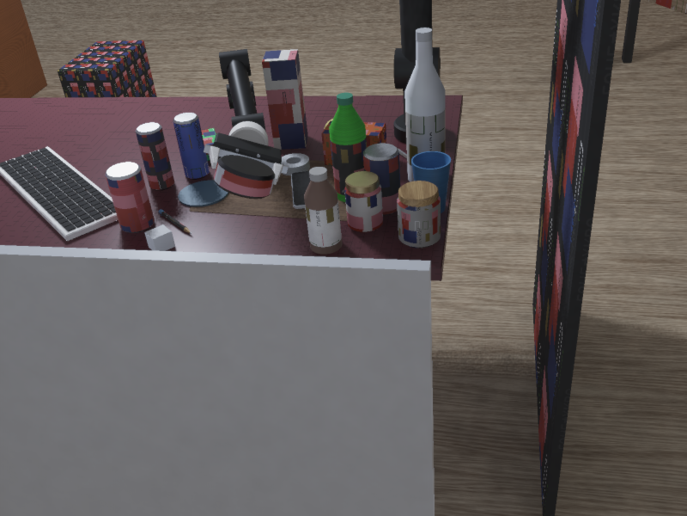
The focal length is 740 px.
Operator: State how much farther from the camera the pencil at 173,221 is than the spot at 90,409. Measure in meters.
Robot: 0.33
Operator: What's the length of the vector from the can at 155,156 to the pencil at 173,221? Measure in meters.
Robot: 0.17
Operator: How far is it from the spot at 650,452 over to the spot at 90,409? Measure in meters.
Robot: 1.26
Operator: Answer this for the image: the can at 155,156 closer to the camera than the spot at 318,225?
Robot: No.
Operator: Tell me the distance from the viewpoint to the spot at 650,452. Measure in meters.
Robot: 1.70
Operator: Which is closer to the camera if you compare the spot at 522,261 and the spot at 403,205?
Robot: spot at 403,205
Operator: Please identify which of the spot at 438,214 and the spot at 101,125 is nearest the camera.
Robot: spot at 438,214
